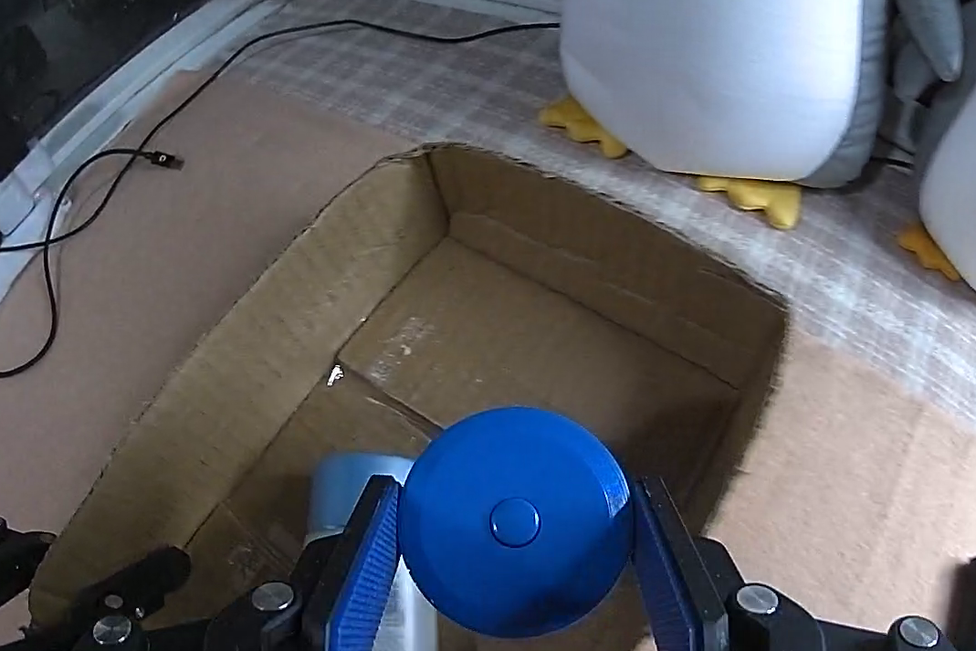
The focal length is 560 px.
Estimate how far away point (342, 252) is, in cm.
22.0
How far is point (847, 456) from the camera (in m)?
0.202
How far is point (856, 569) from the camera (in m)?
0.180
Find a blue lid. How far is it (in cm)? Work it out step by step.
Pixel: (512, 510)
Endpoints: (400, 523), (632, 523)
Apparent span = 632 - 400 = 232 px
True span ≈ 4.6 cm
Depth = focal length × true span / apparent span = 560 × 4.6 / 232 = 11.1 cm
